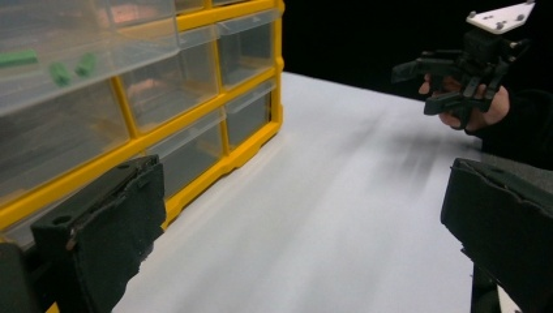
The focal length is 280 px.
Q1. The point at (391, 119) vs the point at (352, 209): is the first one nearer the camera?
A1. No

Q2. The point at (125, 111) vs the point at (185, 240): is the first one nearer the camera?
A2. Yes

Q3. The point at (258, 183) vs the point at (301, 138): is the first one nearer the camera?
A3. Yes

